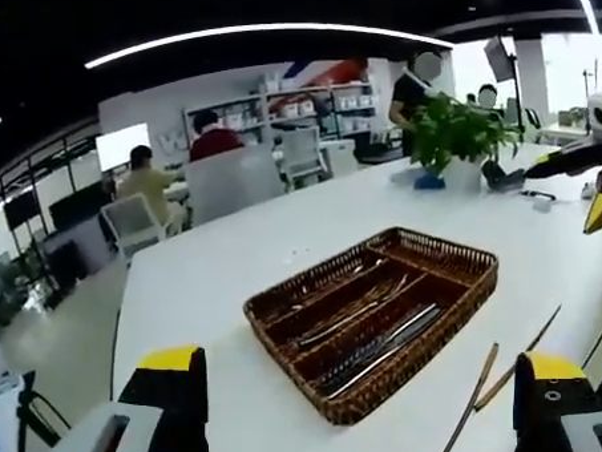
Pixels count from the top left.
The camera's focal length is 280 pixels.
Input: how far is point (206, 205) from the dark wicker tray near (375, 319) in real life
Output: 1.04 m
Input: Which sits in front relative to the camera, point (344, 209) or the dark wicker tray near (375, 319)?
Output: the dark wicker tray near (375, 319)
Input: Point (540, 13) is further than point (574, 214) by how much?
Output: 1.74 m
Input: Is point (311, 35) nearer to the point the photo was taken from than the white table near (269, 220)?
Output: no
